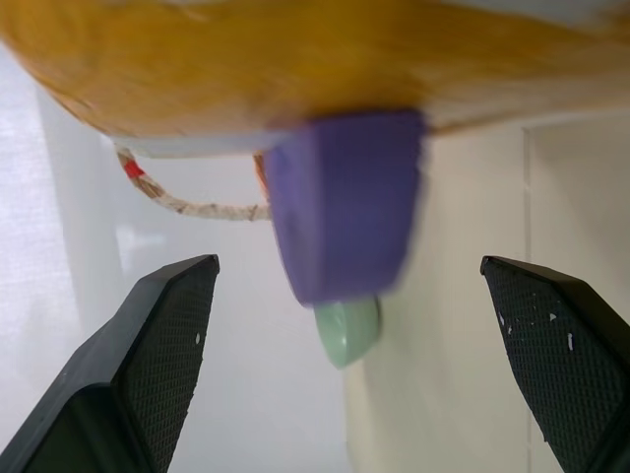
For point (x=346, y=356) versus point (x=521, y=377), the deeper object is point (x=346, y=356).
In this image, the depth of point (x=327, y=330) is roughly 0.495 m.
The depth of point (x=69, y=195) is 0.549 m.
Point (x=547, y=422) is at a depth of 0.076 m.
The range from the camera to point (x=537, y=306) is 0.081 m.
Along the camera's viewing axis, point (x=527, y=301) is 0.085 m out.
